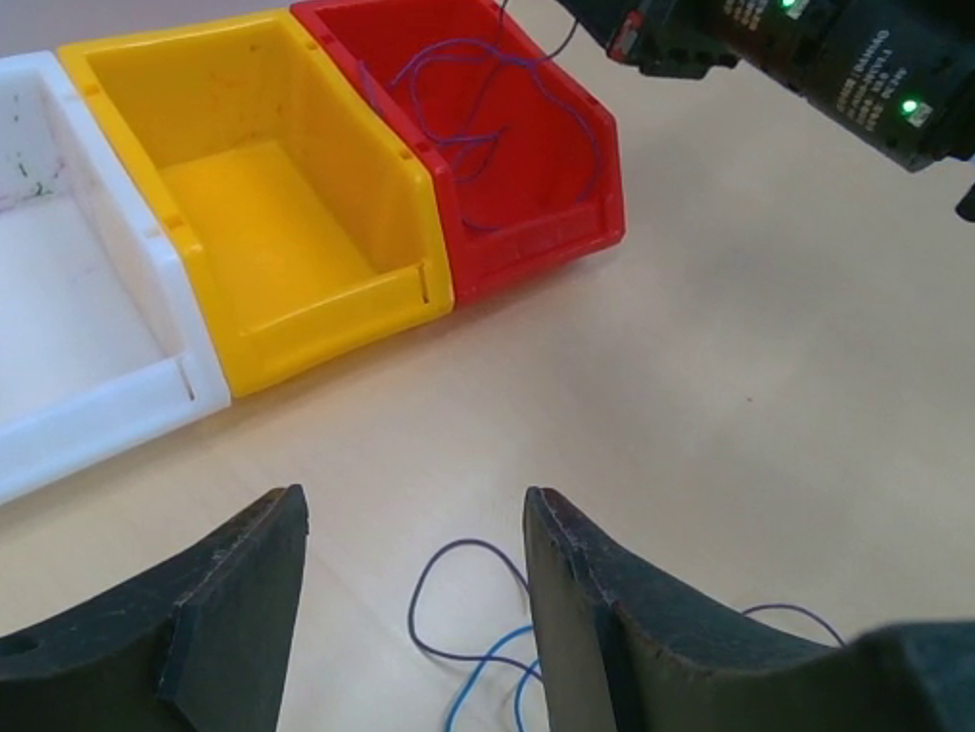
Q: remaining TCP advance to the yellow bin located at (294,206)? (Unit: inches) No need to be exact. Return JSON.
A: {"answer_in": 11}
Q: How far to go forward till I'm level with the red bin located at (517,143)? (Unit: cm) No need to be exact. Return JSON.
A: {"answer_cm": 33}
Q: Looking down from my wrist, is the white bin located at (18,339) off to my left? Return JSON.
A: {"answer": true}
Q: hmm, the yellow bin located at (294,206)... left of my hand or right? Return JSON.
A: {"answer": "left"}
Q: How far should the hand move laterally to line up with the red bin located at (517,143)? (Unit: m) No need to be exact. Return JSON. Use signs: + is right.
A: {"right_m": 0.05}
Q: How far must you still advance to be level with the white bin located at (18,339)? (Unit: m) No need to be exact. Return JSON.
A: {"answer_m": 0.17}
